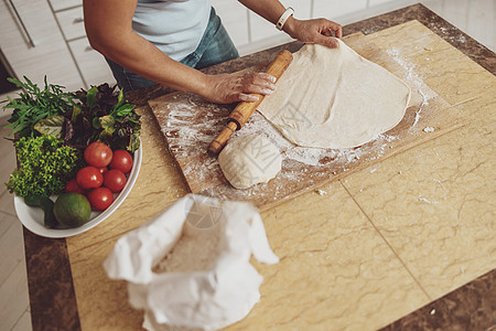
measured depth of the lime at pixel column 72, row 210 = 106 cm
camera range to the ball of dough at pixel column 249, row 161 = 112 cm
range the white bowl at pixel column 95, row 219 to the green vegetable at pixel column 43, row 167 = 15 cm
the green vegetable at pixel column 43, row 167 depth (from camera) = 110 cm
